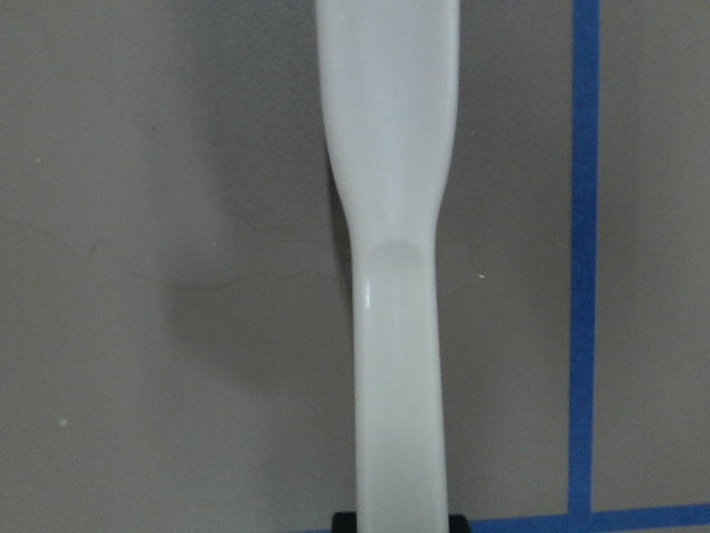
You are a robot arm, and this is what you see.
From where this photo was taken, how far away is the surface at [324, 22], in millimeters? That's 134 millimeters.
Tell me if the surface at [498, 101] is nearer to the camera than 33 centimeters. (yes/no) Yes
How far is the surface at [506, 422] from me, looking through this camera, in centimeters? Roughly 21.0 centimeters from the viewpoint.
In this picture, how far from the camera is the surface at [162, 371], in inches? I'd estimate 8.0 inches.
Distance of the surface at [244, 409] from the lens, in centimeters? Depth: 20.6 centimeters.
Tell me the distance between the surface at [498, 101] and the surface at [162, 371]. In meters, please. Roughly 0.166 meters in a straight line.
